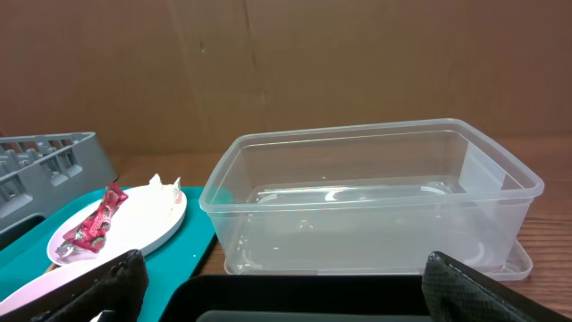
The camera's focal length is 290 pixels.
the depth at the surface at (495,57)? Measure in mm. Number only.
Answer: 498
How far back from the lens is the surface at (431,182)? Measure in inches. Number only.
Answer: 16.7
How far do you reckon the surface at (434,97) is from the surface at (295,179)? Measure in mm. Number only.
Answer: 317
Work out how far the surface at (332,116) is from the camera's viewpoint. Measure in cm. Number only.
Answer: 59.5
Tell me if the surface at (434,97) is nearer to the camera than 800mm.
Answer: Yes.
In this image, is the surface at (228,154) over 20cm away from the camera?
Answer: Yes.
